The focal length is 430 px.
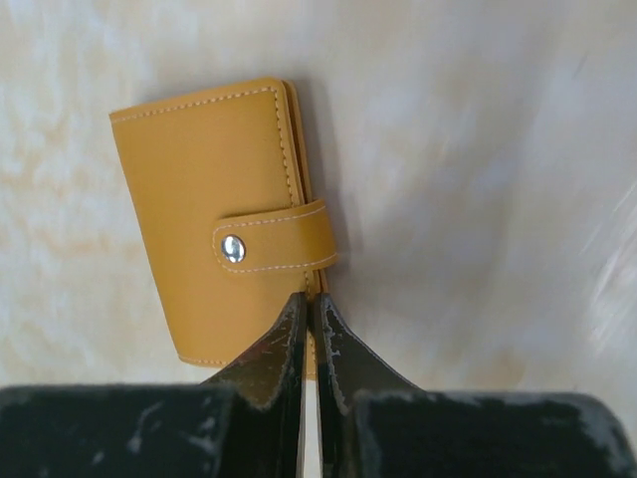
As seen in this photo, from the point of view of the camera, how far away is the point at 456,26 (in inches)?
4.66

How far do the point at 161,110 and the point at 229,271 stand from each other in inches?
2.41

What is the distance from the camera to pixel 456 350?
5.71 inches

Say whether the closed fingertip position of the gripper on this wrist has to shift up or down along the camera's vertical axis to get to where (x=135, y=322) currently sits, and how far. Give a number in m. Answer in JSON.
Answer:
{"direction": "down", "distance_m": 0.020}

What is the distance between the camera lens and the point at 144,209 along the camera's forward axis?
0.545ft

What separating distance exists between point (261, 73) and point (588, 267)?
0.119 meters

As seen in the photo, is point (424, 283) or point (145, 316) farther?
point (145, 316)

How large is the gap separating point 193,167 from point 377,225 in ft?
0.220

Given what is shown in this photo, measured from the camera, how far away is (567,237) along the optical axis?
0.121 metres

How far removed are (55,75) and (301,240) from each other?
0.463ft

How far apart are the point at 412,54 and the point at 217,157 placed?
7.0cm

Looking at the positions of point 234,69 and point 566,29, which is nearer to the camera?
point 566,29

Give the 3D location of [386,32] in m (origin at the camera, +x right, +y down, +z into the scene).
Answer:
(0.020, -0.061, 0.127)

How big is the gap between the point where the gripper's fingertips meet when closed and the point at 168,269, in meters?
0.061

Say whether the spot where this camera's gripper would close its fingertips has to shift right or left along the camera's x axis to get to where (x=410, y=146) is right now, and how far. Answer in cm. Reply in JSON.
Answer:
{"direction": "right", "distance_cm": 3.0}

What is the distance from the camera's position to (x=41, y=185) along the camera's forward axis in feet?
0.709

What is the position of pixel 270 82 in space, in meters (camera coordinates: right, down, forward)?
(-0.015, -0.049, 0.134)

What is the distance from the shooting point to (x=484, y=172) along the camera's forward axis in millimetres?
126

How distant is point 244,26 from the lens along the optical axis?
0.145 metres

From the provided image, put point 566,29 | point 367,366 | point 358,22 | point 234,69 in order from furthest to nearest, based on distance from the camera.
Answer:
1. point 234,69
2. point 358,22
3. point 566,29
4. point 367,366

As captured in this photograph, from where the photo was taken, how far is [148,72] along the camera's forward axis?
16.8cm

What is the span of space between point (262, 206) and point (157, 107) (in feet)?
0.170

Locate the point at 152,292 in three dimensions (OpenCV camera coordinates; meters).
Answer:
(-0.078, 0.025, 0.203)

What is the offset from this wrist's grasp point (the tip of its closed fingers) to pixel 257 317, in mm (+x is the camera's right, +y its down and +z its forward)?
(-21, 7, 10)

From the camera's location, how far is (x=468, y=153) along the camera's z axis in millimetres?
126

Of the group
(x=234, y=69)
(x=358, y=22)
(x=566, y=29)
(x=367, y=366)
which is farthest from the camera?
(x=234, y=69)

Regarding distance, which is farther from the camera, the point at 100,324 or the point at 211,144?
the point at 100,324
